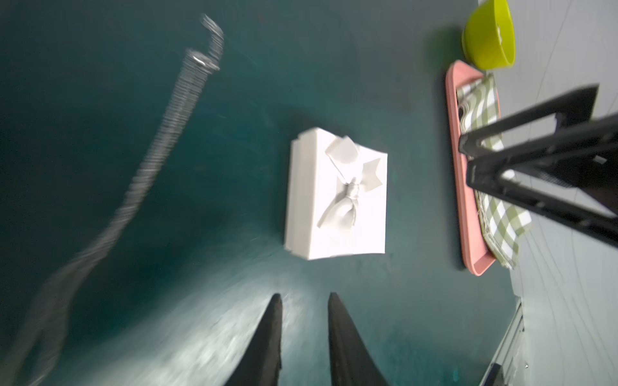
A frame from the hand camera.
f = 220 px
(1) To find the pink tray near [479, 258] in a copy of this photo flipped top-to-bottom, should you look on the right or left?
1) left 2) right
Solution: 2) right
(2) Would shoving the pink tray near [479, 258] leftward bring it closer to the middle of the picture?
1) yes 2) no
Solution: 1) yes
